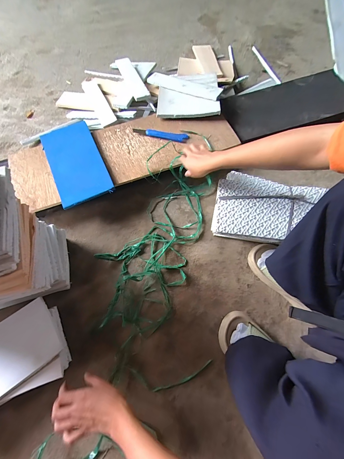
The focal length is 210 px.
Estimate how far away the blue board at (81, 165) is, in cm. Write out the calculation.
Edges: (61, 127), (90, 199)
Physical size ≈ 23.5 cm
Size in the image = sqrt((90 - 61)^2 + (199 - 127)^2) = 78 px
Depth = focal length * physical size / size in the image = 210 * 23.5 / 78 = 63.3 cm
